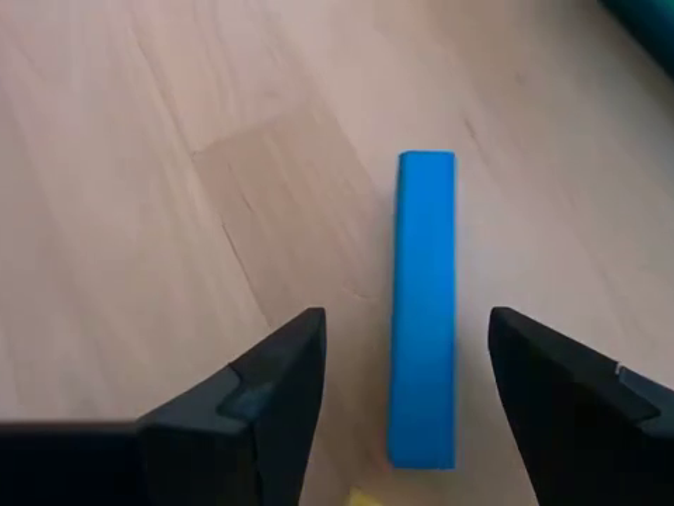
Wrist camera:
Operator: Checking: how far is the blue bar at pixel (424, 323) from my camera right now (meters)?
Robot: 0.104 meters, roughly.
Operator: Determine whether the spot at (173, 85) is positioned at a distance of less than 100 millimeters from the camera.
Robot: no
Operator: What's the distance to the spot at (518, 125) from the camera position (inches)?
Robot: 5.5 inches, roughly.
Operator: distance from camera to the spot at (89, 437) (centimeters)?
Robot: 3.7 centimeters or so.
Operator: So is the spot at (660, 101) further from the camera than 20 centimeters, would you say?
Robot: no
